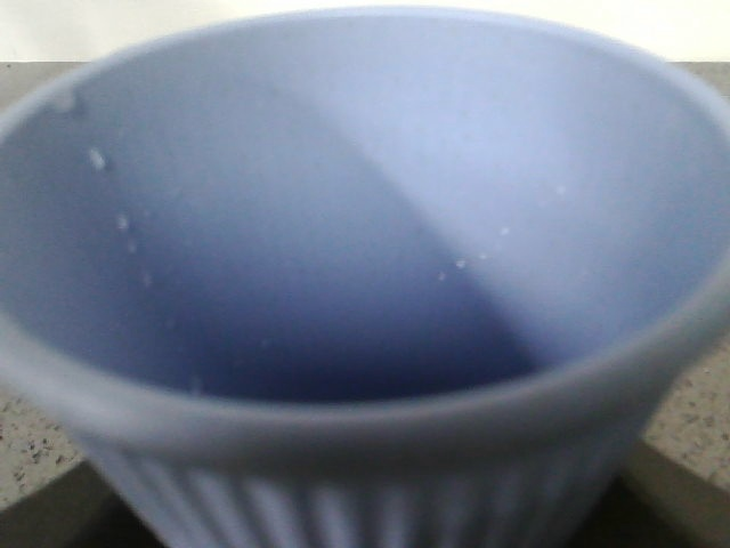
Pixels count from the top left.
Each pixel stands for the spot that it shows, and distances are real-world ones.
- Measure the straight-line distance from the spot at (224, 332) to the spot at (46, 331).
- 4.1 cm
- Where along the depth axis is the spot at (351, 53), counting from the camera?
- 10.0 cm
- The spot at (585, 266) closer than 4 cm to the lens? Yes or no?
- no
